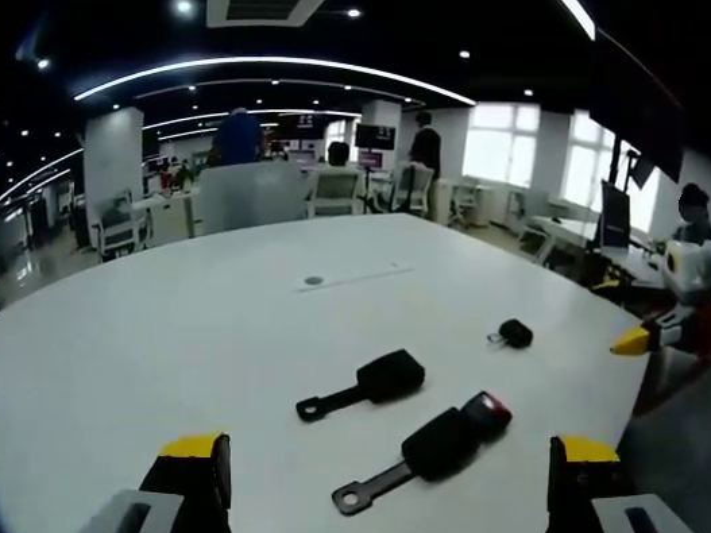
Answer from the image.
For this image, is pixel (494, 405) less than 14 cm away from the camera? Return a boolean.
false
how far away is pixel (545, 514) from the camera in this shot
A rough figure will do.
The depth of pixel (545, 514) is 14 cm.
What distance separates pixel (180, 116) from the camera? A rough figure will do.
The distance between the lens and pixel (180, 116) is 476 cm.
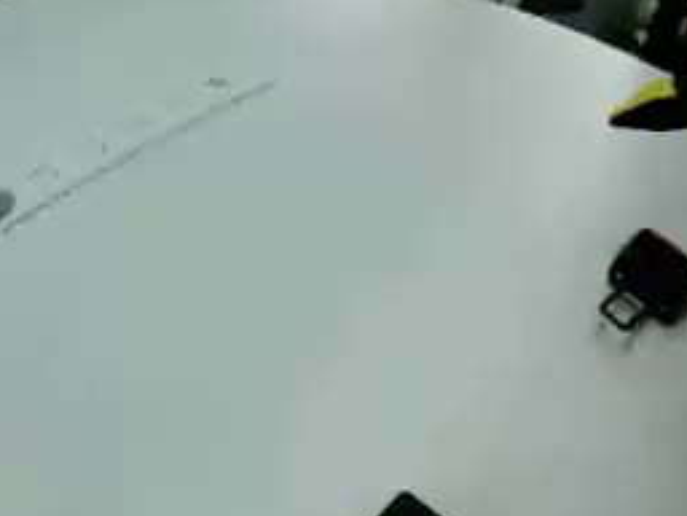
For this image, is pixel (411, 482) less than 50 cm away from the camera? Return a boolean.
true
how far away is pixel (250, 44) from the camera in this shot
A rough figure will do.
The depth of pixel (250, 44) is 53 cm.
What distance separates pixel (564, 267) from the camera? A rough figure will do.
The distance between the lens and pixel (564, 267) is 32 cm.
